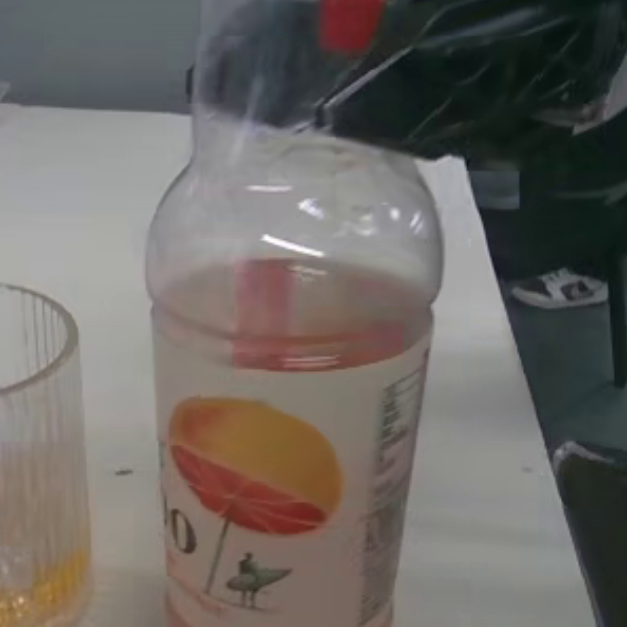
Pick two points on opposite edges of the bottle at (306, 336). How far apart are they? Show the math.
Real size ≈ 5.8 cm
Opposite edges: (153, 314), (427, 354)
Apparent size = √((427 - 153)² + (354 - 314)²) = 277 px
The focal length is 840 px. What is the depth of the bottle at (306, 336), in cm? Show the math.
Distance from the camera = focal length · real size / apparent size = 840 · 5.8 / 277 = 17.6 cm
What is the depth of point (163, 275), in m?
0.174
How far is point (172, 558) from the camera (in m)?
0.207
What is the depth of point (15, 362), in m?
0.253
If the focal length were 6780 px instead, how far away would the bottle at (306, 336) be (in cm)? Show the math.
Distance from the camera = focal length · real size / apparent size = 6780 · 5.8 / 277 = 142.0 cm
